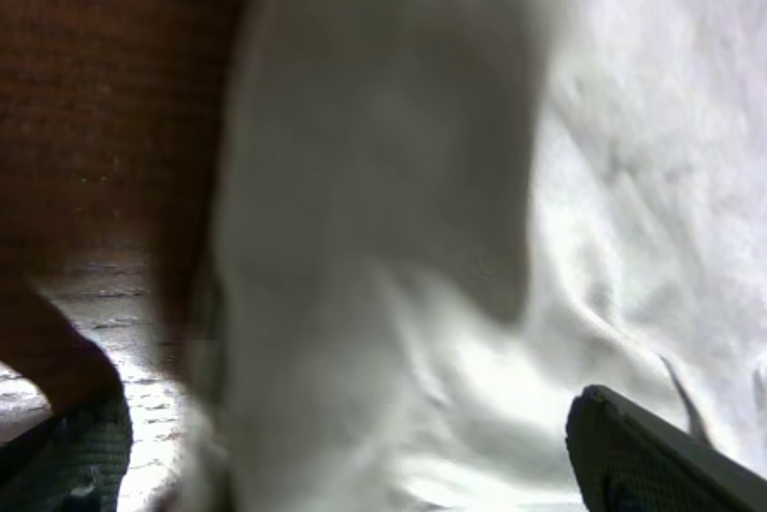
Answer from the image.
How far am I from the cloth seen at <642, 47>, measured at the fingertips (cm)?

Close to 11.5 cm.

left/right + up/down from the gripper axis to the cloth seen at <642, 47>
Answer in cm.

The gripper should go 7.4 cm to the right and 5.0 cm up.

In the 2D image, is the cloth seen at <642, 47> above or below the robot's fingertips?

The cloth seen at <642, 47> appears above the robot's fingertips in the 2D image.

